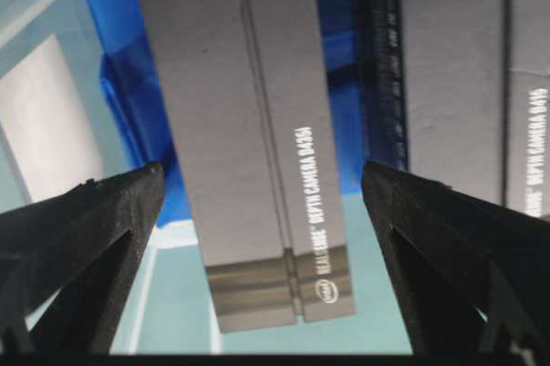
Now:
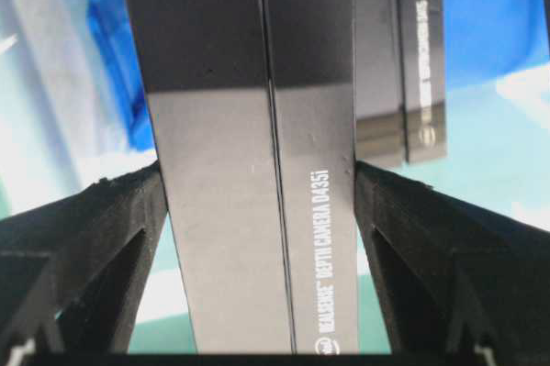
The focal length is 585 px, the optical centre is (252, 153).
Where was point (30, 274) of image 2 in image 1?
on the gripper
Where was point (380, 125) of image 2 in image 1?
hidden
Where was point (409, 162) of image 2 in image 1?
hidden
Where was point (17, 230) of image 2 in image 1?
on the gripper
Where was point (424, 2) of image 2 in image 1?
[541, 91]
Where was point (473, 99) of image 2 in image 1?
out of view
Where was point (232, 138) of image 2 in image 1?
out of view
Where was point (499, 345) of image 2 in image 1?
on the gripper
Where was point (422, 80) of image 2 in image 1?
[528, 187]
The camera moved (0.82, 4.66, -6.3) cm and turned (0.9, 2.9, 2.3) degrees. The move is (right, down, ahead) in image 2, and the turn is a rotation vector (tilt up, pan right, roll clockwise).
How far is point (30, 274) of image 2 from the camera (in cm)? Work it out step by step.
Match in image 1: it moves with the camera, so can't triangulate
Depth ≈ 9.0 cm
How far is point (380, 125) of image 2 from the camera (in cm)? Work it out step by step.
Match in image 1: hidden, so can't triangulate
Depth ≈ 28.6 cm
